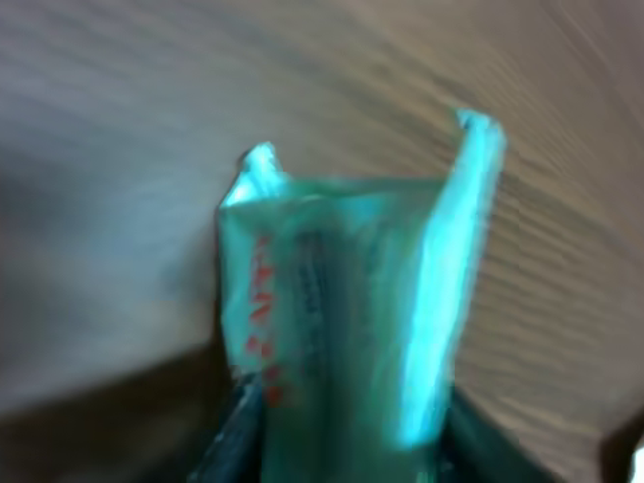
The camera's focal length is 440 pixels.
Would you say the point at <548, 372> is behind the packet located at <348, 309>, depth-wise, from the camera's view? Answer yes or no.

yes

